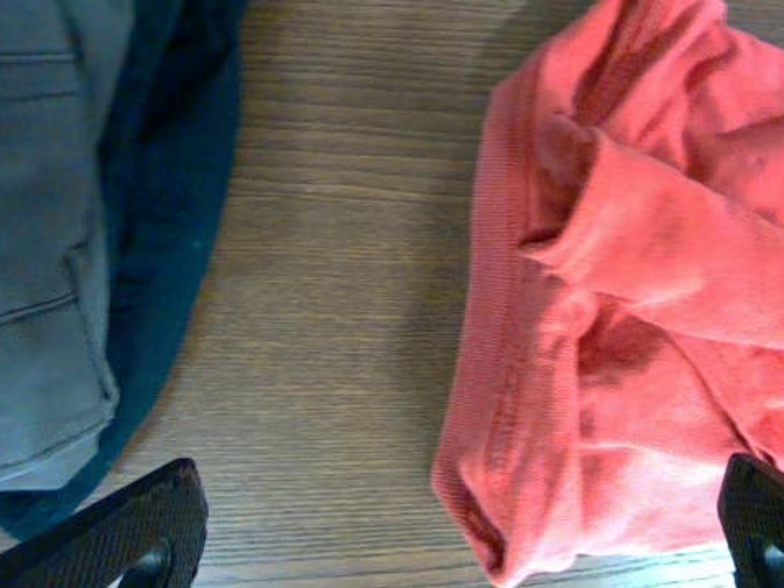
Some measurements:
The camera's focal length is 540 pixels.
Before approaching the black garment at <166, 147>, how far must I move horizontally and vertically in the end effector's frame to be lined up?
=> Move the gripper 10.3 cm left and 3.8 cm up.
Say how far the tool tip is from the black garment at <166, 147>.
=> Looks like 16.0 cm.
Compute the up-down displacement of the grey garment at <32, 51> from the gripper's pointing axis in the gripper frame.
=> Approximately 6.9 cm up.
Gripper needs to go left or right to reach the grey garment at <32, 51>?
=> It's left for the grey garment at <32, 51>.
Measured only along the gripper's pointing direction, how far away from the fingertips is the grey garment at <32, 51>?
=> 7.3 cm in the pointing direction.
